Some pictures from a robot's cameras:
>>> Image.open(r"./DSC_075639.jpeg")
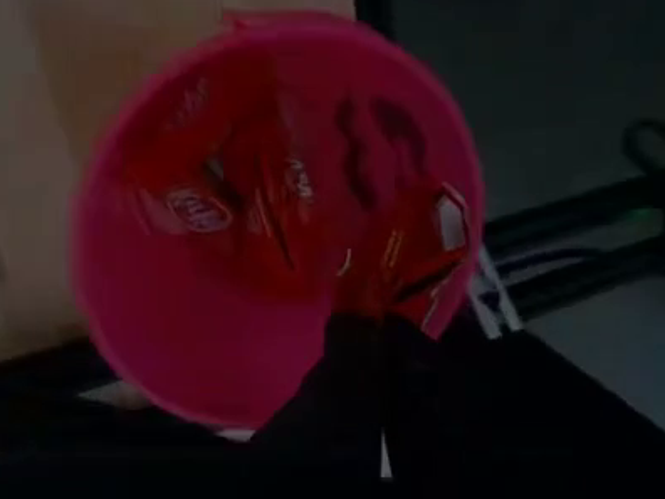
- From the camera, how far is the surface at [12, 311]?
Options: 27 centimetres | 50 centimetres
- 27 centimetres
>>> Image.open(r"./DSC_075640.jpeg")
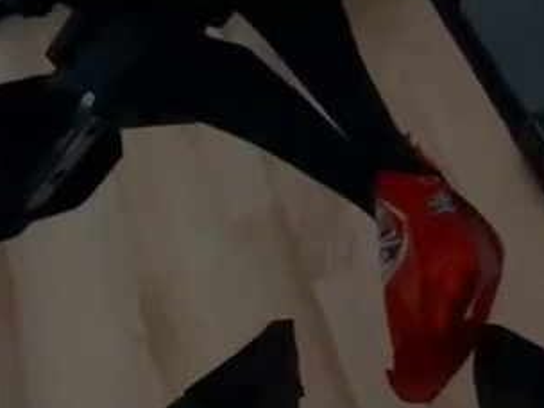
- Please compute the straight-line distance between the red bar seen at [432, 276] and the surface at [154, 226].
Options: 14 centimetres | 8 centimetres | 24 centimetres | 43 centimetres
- 43 centimetres
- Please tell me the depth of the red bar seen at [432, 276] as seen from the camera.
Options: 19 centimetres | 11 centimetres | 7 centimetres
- 11 centimetres
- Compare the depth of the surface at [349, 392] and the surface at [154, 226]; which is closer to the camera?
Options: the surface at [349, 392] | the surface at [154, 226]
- the surface at [349, 392]
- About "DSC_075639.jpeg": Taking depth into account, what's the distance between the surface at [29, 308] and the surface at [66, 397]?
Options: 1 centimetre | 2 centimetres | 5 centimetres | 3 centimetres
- 5 centimetres
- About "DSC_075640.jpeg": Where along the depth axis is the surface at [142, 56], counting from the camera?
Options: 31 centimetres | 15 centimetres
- 15 centimetres
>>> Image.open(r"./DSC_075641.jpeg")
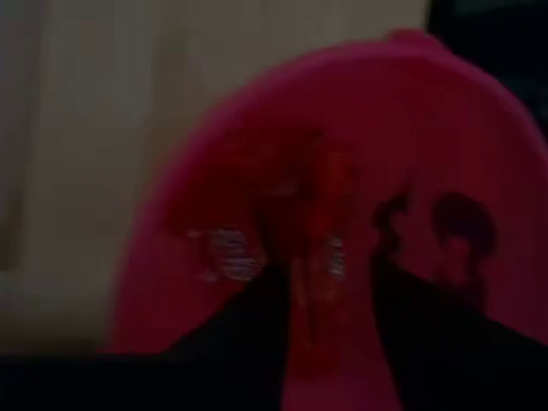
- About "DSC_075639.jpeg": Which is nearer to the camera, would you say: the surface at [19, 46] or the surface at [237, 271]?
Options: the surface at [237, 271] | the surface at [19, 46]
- the surface at [19, 46]
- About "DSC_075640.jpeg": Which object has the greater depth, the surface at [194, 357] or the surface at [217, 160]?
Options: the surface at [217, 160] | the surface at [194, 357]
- the surface at [217, 160]
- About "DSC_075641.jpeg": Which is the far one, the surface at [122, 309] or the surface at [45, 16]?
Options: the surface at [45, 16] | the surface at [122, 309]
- the surface at [45, 16]
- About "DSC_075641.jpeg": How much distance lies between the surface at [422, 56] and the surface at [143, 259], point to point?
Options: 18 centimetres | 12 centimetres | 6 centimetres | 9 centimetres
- 9 centimetres
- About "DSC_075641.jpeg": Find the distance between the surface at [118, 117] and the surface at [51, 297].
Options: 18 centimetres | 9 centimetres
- 9 centimetres
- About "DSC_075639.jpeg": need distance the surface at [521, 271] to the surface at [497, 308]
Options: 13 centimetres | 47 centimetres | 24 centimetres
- 13 centimetres
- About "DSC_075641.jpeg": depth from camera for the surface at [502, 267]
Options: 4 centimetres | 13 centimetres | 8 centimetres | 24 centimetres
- 13 centimetres
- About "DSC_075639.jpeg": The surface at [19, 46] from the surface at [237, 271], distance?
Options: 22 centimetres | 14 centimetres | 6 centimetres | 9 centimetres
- 14 centimetres
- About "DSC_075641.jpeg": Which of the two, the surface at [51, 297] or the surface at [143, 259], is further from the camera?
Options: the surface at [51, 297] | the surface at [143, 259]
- the surface at [51, 297]
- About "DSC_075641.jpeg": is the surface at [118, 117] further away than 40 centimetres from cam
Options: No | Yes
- No
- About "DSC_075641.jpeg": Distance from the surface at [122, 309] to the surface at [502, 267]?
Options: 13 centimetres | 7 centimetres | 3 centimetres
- 13 centimetres
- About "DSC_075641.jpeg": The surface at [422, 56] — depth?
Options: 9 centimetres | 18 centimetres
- 9 centimetres
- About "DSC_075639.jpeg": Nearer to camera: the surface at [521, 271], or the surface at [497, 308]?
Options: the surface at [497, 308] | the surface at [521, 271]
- the surface at [497, 308]
